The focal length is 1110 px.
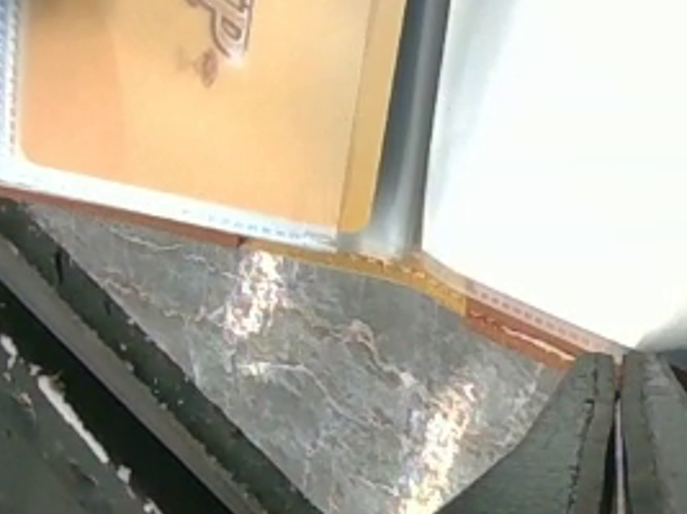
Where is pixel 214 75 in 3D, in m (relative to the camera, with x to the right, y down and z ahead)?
(-0.017, -0.027, 0.173)

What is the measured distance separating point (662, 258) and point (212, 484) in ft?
0.483

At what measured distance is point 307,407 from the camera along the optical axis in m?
0.213

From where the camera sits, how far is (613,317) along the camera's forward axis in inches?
5.84

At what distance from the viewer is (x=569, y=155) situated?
150 millimetres

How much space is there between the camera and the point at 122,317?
269 mm

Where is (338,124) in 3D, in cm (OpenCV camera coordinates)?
(0.0, -2.0, 17.0)

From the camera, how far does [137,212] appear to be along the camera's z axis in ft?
0.605

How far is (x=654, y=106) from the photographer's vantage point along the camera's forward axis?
13.8 centimetres

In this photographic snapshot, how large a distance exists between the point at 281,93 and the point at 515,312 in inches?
1.86

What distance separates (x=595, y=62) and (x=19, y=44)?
8.7cm

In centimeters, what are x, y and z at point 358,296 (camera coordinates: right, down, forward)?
(0.4, 0.7, 19.7)

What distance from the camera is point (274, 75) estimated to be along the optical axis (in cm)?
17.1

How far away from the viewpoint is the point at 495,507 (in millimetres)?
92

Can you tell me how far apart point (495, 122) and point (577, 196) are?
18 mm

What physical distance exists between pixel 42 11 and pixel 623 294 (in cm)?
9.5

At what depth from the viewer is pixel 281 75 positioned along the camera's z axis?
0.559 feet
